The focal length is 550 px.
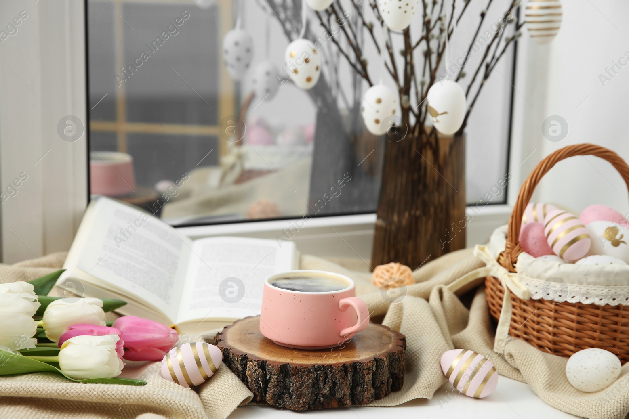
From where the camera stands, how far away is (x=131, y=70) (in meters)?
1.08

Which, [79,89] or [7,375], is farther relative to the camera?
[79,89]

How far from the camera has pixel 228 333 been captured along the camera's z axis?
27.7 inches

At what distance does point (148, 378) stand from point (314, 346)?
0.20m

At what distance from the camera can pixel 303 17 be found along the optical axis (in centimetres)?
99

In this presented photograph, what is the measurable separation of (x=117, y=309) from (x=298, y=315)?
0.32 meters

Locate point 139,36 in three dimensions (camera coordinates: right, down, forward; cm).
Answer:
(-34, -34, 107)

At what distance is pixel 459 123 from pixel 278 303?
432 mm

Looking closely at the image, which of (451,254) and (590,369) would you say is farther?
(451,254)

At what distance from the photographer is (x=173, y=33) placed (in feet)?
3.61

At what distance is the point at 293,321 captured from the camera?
2.10ft

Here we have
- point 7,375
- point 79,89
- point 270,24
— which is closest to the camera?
point 7,375

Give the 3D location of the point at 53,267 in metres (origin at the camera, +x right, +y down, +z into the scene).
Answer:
(-0.42, 0.09, 0.89)

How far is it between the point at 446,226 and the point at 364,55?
1.45ft

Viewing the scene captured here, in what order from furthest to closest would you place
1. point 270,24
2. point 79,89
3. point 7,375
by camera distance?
point 270,24 → point 79,89 → point 7,375

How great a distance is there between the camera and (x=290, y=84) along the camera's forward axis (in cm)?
119

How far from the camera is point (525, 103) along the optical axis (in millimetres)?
1305

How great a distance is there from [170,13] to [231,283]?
0.57 m

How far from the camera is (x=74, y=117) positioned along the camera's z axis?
98 centimetres

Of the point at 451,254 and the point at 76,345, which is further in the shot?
the point at 451,254

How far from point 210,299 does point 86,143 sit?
40cm

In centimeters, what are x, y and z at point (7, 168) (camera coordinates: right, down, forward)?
(-51, -7, 93)

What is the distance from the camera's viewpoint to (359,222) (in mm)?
1219
